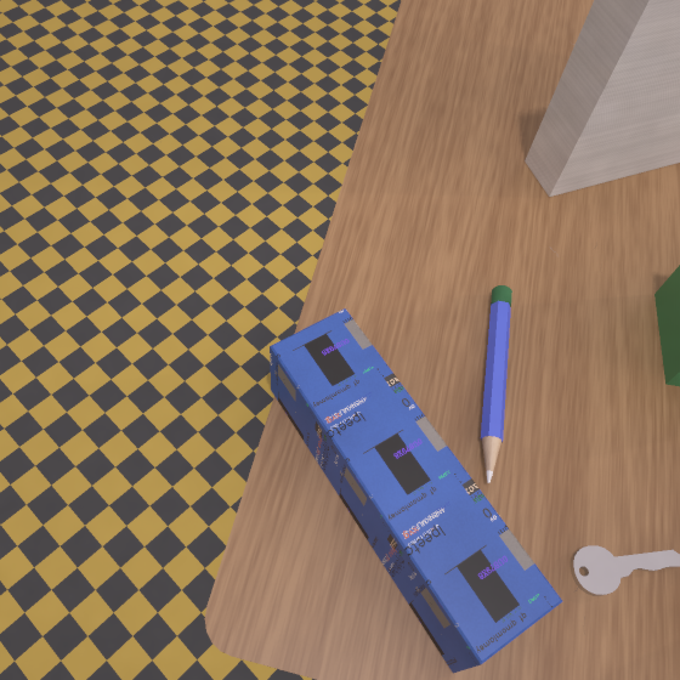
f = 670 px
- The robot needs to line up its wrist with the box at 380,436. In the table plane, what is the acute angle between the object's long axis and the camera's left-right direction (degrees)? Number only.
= 57
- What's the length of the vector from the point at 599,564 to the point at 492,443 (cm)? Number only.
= 6
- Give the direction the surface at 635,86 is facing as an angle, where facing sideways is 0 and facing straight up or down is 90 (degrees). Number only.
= 0
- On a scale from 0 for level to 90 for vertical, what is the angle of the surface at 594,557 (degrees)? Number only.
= 0
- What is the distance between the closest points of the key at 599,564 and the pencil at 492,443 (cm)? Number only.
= 4
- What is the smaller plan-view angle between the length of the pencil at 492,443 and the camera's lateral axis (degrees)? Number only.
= 80
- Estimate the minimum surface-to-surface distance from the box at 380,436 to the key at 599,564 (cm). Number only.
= 3
